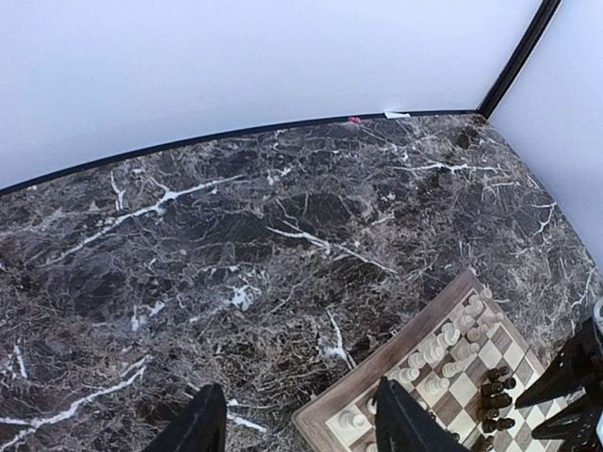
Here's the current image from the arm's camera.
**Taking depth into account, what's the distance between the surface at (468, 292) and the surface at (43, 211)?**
56.2 centimetres.

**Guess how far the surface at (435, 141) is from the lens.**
57.2 centimetres.

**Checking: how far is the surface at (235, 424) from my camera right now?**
26.3 centimetres.

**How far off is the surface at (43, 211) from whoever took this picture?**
34.1 centimetres.

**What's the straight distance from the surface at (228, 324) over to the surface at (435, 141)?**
50.2 centimetres.

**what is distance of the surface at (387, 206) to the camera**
44.9 centimetres.

